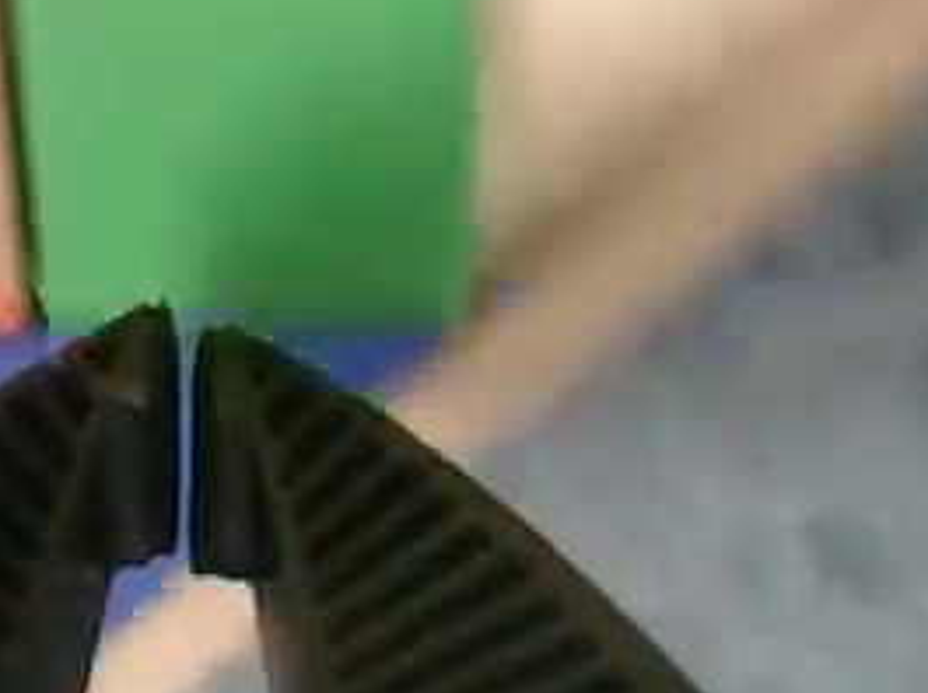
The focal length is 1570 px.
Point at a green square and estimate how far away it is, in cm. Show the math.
Position in the image: (246, 110)
Opposite edges: (22, 131), (474, 131)
Apparent span = 474 - 22 = 452 px
Actual span ≈ 3.7 cm
Depth = focal length · actual span / apparent span = 1570 · 3.7 / 452 = 12.9 cm
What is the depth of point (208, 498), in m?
0.12
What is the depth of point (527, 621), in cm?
9.5
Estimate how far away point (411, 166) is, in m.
0.13
